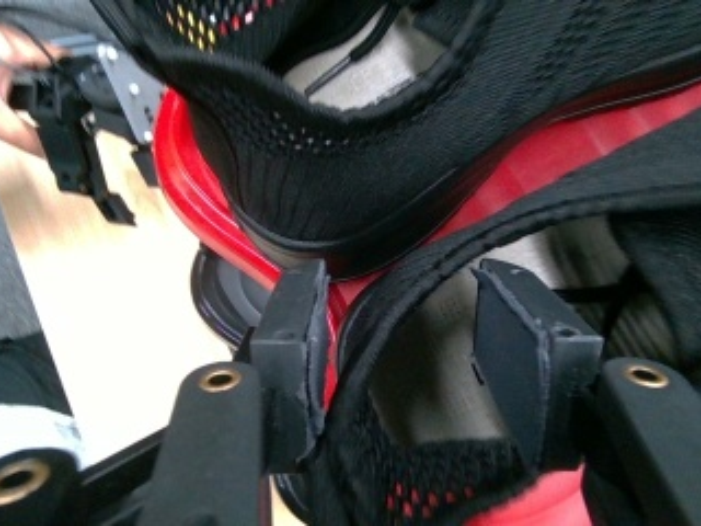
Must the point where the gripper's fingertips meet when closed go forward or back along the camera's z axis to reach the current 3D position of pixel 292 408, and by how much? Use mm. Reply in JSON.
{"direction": "back", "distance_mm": 36}

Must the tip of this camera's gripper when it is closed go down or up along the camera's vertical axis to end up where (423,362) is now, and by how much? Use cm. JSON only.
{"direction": "down", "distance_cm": 2.8}

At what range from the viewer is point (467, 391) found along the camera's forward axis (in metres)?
0.165

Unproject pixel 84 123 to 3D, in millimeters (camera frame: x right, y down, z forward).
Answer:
(-196, -103, 354)

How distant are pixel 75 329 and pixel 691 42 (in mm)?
513

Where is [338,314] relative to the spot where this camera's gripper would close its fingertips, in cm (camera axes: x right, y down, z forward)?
(-1.7, 1.5, 8.6)

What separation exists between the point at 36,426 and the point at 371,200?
20.01 inches

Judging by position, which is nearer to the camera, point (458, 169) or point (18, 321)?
point (458, 169)

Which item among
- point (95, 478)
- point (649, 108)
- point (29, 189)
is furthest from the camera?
point (29, 189)

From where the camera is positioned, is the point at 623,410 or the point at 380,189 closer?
the point at 623,410

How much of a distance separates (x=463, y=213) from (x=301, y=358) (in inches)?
5.25

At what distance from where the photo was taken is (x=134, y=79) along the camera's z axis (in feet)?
1.103

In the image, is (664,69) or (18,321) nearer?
(664,69)

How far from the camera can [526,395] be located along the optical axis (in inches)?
3.11

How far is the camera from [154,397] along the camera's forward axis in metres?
0.463

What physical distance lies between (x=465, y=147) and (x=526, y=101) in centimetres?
2.2

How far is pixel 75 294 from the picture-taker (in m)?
0.480

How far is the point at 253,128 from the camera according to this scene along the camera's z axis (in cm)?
11.2

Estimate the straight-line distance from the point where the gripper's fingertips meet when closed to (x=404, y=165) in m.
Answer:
0.039

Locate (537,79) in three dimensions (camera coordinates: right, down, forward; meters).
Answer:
(0.052, -0.051, 0.131)

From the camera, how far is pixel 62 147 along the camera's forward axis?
1.165ft

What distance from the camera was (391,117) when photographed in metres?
0.111

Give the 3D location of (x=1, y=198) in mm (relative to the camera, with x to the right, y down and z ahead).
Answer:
(-361, -67, 498)

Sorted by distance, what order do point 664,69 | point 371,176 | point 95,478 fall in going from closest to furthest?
point 95,478
point 371,176
point 664,69

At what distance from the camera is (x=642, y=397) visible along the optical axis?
0.202 ft

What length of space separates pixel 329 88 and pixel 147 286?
38.7 cm

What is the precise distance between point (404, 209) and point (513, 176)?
0.063 metres
